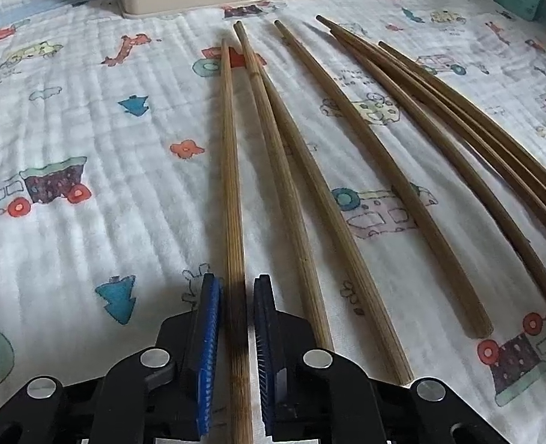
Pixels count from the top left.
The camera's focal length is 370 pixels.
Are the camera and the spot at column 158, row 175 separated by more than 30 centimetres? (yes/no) no
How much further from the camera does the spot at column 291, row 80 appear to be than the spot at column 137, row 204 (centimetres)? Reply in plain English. By about 6.0 centimetres.
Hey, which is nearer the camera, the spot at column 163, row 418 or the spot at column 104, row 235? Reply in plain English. The nearer one is the spot at column 163, row 418.
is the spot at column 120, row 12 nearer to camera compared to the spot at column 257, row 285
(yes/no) no
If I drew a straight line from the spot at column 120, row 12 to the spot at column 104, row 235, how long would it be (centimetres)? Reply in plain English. Close to 21.3 centimetres.
